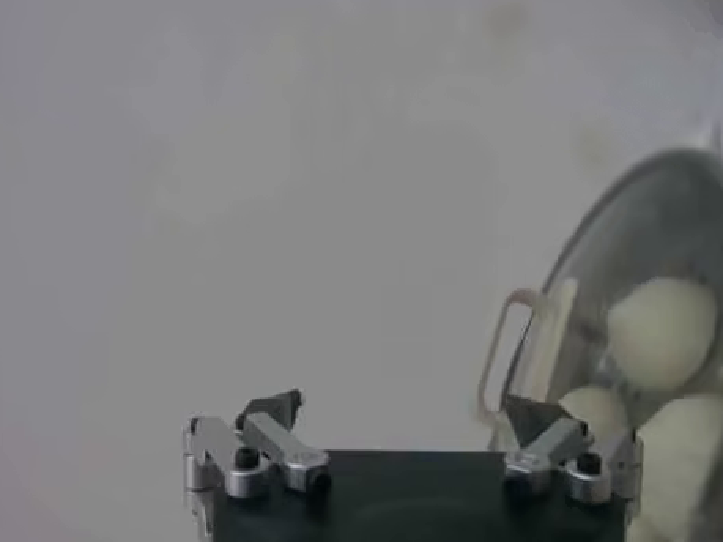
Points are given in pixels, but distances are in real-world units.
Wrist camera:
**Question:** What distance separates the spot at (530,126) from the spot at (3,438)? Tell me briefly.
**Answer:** It's about 77.4 centimetres.

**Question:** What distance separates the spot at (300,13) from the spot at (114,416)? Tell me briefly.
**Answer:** It's about 58.6 centimetres.

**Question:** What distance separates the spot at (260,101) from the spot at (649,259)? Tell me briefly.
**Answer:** It's about 53.7 centimetres.

